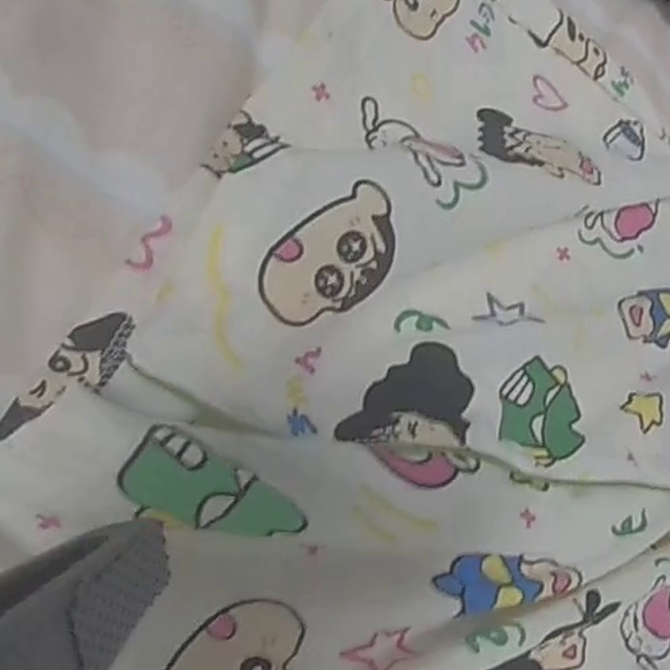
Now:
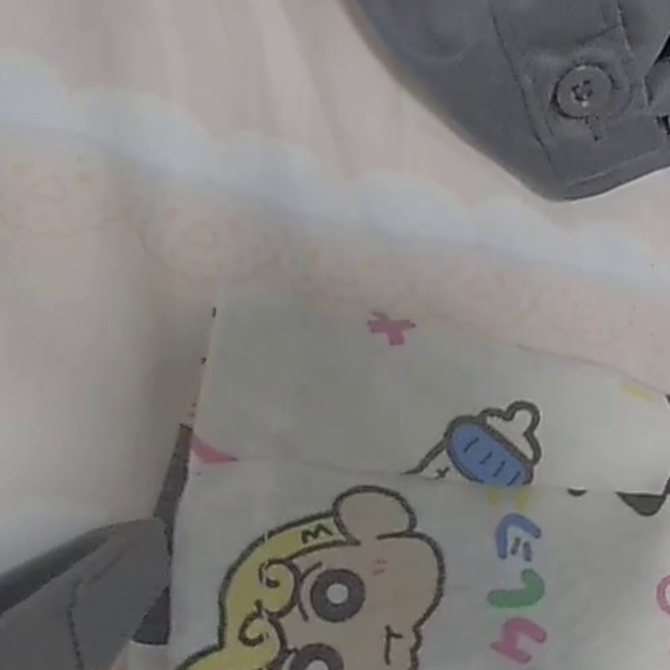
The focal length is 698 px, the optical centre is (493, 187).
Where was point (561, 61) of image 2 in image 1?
out of view
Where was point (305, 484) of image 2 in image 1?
out of view
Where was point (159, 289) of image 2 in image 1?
out of view
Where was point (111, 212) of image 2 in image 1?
out of view
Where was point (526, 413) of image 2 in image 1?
out of view
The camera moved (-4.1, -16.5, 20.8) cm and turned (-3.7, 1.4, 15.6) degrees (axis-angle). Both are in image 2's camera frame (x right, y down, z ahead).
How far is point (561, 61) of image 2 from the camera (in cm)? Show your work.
Same point in image 1: out of view, so can't triangulate
Estimated depth ≈ 15.2 cm
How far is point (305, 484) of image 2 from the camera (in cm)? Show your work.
Same point in image 1: out of view, so can't triangulate
Estimated depth ≈ 10.3 cm
